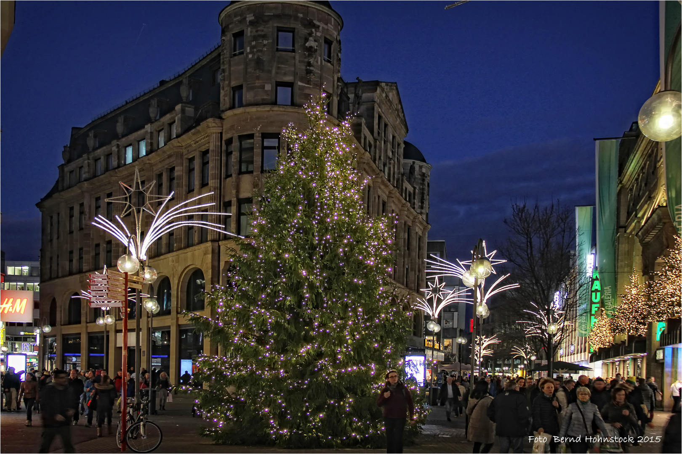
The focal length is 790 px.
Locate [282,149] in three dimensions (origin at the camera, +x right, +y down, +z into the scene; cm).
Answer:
(-312, -414, 4219)

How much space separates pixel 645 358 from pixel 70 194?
1891 inches

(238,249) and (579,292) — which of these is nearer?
(238,249)

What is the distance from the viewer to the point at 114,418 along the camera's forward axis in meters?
28.0

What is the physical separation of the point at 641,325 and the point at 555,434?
1324 inches

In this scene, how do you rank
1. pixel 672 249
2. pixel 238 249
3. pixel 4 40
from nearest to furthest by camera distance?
1. pixel 4 40
2. pixel 672 249
3. pixel 238 249

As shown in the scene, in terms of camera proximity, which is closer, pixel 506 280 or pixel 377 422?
pixel 377 422

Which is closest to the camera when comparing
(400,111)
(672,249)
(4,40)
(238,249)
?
(4,40)

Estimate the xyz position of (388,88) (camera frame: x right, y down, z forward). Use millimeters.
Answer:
(3962, -11503, 65312)

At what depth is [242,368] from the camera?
59.5ft

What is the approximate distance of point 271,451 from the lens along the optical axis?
54.4 ft

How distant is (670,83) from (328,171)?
35.3 ft

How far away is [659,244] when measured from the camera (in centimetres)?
4638

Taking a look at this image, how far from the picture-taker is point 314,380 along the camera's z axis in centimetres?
1739

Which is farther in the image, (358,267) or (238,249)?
(238,249)

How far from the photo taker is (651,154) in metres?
49.1

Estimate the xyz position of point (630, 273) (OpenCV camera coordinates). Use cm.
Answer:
(2126, 342, 5784)

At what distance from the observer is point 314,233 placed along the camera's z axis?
59.9 feet

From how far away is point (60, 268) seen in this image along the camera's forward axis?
6969cm

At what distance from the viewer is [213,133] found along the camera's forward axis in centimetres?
4575

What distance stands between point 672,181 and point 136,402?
18145 mm

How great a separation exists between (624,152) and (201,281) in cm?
3981

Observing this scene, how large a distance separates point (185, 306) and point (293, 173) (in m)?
32.5
